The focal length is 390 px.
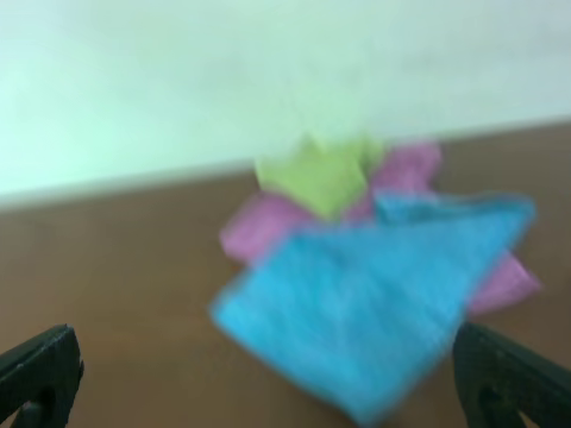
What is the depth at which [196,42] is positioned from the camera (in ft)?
1.776

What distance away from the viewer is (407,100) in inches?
23.96

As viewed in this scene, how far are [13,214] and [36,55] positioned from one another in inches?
10.01

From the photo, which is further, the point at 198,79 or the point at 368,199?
the point at 198,79

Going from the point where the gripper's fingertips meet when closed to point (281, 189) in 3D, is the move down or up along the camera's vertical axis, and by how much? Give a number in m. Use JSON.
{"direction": "up", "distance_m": 0.066}

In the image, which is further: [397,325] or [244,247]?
[244,247]

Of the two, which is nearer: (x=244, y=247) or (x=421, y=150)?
(x=244, y=247)

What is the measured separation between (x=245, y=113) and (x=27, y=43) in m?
0.327

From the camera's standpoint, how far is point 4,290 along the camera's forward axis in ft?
1.420

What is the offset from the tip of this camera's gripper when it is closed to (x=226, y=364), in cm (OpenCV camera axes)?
(-4.3, 9.2, 22.7)

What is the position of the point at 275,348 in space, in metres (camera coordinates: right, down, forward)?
(-0.009, 0.115, 0.328)

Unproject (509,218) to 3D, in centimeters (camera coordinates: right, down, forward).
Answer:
(21.7, 0.4, 38.7)

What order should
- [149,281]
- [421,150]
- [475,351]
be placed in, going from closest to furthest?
[475,351] < [149,281] < [421,150]

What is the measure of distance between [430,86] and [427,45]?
0.197 feet

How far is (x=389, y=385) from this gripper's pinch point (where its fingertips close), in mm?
228

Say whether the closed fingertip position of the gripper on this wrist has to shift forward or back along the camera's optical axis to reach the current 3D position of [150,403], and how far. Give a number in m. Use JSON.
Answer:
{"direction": "forward", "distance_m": 0.202}

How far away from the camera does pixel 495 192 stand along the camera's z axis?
0.501 metres

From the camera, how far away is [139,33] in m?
0.530

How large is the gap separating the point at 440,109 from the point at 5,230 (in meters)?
0.697

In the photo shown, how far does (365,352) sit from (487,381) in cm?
24.3

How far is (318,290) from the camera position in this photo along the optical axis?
371 mm

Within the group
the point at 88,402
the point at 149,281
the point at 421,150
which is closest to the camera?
the point at 88,402

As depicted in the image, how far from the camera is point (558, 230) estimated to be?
0.425 meters

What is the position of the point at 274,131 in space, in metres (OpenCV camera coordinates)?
(-0.019, -0.132, 0.617)

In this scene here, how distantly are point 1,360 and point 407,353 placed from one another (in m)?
0.288

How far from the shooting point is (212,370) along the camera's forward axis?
318 mm

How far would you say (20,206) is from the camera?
620mm
